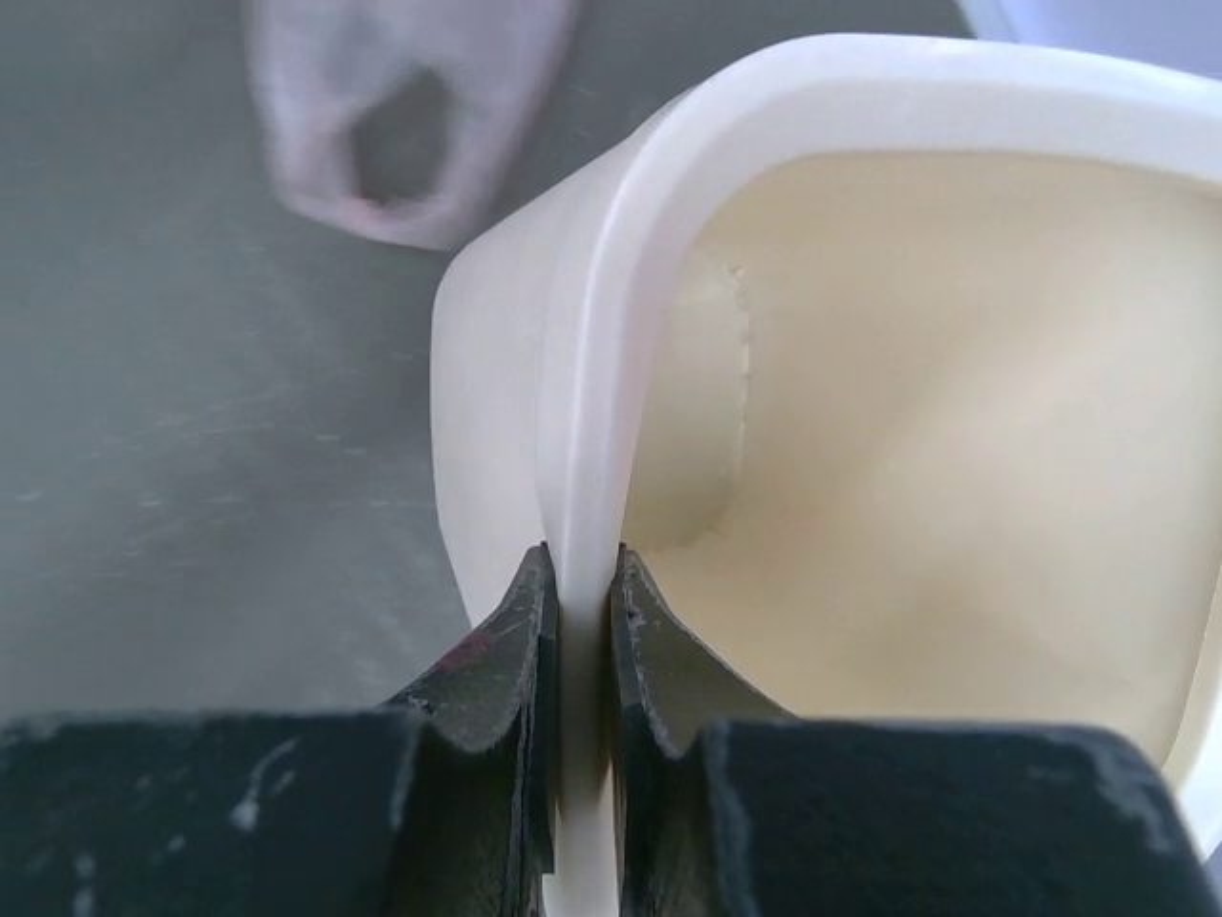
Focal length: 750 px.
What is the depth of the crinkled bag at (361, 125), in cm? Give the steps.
Physical size ≈ 13.1 cm
Endpoints: (264, 125), (527, 125)
Apparent size = 527 − 264 = 263 px
Depth = focal length × physical size / apparent size = 750 × 13.1 / 263 = 37.4 cm
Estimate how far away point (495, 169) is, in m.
0.392
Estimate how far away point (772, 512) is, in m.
0.316
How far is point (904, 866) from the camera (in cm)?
3.0
